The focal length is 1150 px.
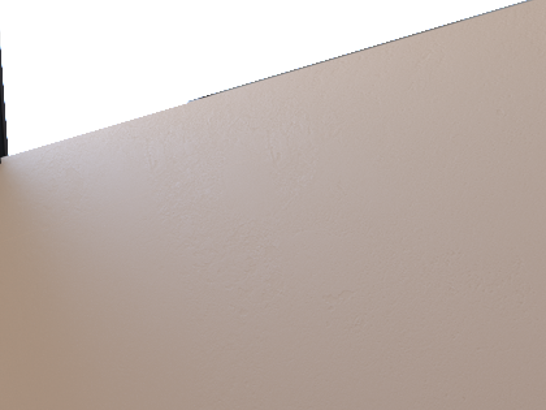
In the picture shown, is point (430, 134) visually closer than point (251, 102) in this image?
Yes

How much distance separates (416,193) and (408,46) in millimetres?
335

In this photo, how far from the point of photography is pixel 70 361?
2662 millimetres

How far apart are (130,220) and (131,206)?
35 mm

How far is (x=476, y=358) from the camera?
2266 mm

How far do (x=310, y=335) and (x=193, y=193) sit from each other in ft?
1.48

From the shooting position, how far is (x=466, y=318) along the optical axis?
2.29 m

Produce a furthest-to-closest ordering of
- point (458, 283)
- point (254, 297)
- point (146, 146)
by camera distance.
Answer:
point (146, 146), point (254, 297), point (458, 283)

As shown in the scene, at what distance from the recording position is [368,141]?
248cm

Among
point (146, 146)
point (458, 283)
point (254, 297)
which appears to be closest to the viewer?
point (458, 283)

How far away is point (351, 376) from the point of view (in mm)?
2365

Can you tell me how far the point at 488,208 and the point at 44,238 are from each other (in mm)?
1086

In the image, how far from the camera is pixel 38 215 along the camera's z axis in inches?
110

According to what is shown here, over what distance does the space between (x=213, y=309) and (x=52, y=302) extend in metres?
0.43

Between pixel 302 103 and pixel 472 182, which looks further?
pixel 302 103

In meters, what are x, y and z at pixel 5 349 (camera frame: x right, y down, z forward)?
(-0.64, 0.35, 2.75)

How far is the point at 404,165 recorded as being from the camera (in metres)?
2.43

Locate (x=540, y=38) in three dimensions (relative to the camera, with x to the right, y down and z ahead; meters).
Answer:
(0.55, -0.34, 2.38)

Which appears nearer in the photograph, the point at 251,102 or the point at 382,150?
the point at 382,150

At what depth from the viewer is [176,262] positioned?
103 inches

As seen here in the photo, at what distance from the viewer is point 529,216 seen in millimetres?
2290

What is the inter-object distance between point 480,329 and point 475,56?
579mm

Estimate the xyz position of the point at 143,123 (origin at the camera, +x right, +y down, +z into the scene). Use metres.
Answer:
(-0.31, -0.20, 2.75)
